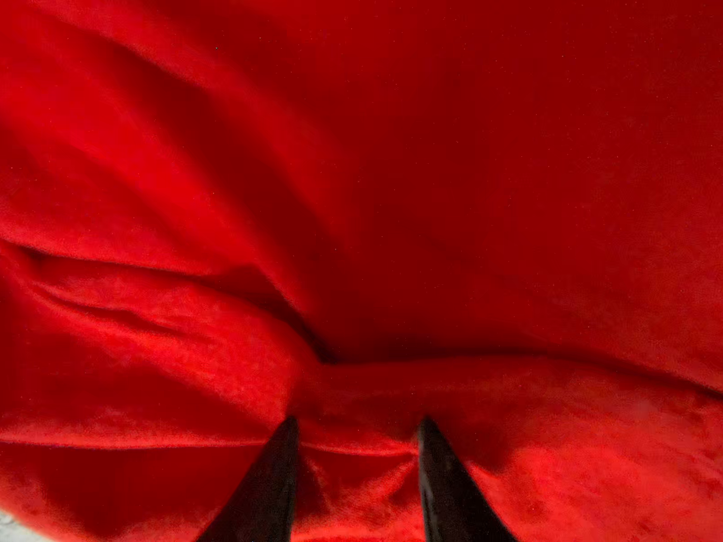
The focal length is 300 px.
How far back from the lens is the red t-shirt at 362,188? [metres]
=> Looks like 0.078 m.
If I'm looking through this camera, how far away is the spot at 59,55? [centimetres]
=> It's about 6.6 cm away.
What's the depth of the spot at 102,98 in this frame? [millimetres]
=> It's about 70 mm away.
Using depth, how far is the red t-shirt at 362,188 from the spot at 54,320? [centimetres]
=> About 9.7 cm.
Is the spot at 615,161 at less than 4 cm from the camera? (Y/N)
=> N.
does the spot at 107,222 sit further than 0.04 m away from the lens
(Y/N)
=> Y.
